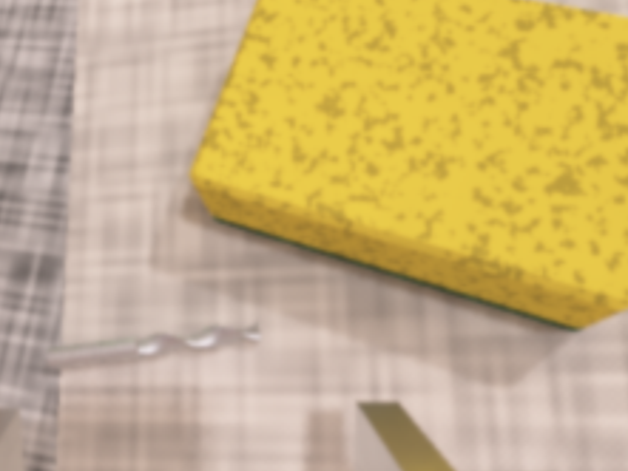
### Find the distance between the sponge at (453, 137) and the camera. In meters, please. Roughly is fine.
0.19 meters

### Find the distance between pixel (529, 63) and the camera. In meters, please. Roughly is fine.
0.19 meters

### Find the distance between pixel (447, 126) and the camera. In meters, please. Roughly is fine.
0.19 meters

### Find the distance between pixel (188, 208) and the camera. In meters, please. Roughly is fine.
0.23 meters

